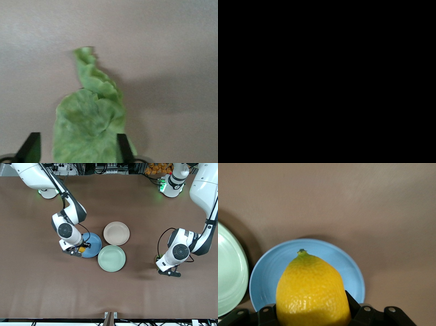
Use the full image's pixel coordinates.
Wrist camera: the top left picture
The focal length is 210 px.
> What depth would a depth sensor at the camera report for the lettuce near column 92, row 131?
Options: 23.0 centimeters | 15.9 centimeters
23.0 centimeters
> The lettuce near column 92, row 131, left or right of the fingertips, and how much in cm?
1.2 centimeters right
